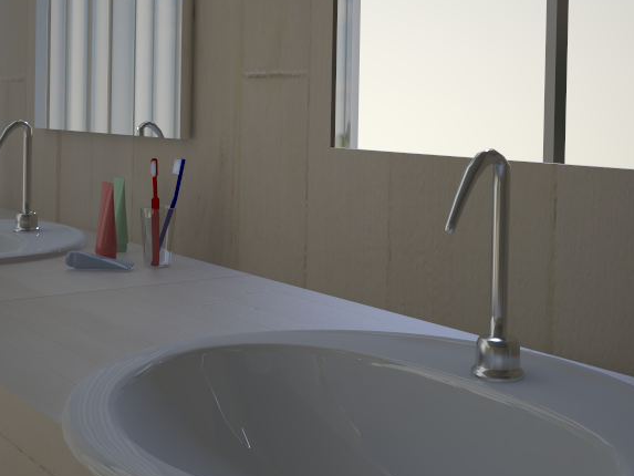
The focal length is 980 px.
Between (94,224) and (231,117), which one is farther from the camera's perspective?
(94,224)

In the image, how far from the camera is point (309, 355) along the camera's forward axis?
3.46 ft

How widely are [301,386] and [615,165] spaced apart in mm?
399

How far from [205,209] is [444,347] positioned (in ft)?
2.26

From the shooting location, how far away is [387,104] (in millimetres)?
1275

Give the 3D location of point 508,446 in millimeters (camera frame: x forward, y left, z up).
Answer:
(896, -169, -182)

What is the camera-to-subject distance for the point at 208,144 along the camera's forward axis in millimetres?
1628

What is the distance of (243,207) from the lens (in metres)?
1.55

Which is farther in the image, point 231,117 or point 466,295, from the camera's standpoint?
point 231,117

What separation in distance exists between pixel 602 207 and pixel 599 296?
0.09 meters

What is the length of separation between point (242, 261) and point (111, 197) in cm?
25

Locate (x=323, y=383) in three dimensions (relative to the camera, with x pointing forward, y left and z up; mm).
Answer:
(1049, -7, -150)

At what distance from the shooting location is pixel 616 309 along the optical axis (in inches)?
40.0

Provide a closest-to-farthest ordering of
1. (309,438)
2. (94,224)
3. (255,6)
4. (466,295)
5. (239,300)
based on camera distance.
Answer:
(309,438) < (466,295) < (239,300) < (255,6) < (94,224)

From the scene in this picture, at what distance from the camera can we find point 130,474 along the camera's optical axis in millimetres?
690

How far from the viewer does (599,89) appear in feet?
3.33

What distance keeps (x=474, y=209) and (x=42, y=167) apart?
4.33 ft

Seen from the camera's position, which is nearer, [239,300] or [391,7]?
[391,7]

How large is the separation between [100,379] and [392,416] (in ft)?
0.96

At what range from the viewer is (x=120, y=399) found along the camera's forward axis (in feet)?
2.90

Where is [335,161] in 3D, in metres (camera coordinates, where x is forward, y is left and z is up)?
(1.36, -0.03, 0.11)

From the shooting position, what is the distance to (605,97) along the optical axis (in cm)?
101

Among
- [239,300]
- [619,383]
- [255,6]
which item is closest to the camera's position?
[619,383]
